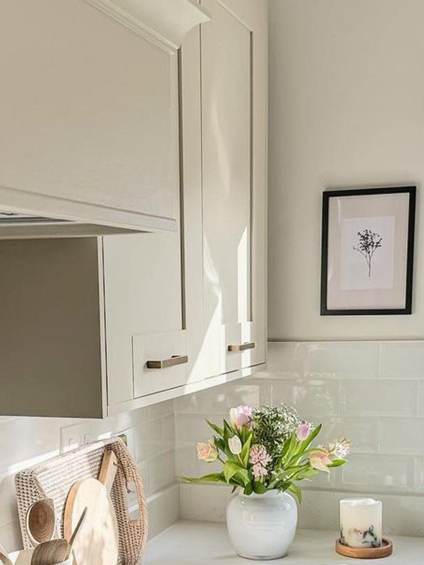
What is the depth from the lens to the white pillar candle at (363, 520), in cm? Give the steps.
Edges: (360, 498), (360, 548)
Actual span across the line of sight ≈ 12.8 cm
Span in pixels = 548 − 498 = 50 px
Focal length ≈ 950 px
Depth = focal length × actual span / span in pixels = 950 × 12.8 / 50 = 243.2 cm
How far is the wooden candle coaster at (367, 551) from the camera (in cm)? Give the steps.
Edges: (335, 550), (393, 549)
Actual span across the line of sight ≈ 14.6 cm
Span in pixels = √((393 − 335)² + (550 − 549)²) = 58 px
Depth = focal length × actual span / span in pixels = 950 × 14.6 / 58 = 239.1 cm
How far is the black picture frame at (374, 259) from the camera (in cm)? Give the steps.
Edges: (368, 188), (368, 316)
Actual span across the line of sight ≈ 34.4 cm
Span in pixels = 316 − 188 = 128 px
Depth = focal length × actual span / span in pixels = 950 × 34.4 / 128 = 255.3 cm
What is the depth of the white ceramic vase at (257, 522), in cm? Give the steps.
Edges: (226, 523), (297, 523)
Actual span across the line of sight ≈ 17.9 cm
Span in pixels = 297 − 226 = 71 px
Depth = focal length × actual span / span in pixels = 950 × 17.9 / 71 = 239.5 cm
